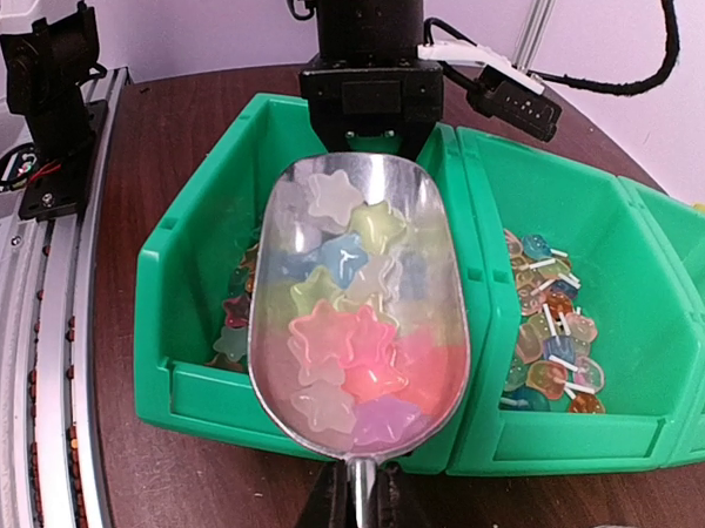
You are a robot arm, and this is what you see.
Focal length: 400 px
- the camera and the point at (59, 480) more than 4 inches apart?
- Yes
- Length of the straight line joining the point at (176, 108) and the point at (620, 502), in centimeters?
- About 55.8 centimeters apart.
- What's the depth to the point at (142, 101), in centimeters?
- That's 41.4 centimeters.
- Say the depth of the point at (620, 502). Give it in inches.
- 7.5 inches from the camera.
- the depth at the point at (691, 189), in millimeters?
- 439 millimeters, roughly.
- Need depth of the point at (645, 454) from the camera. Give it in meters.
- Close to 0.138 meters.
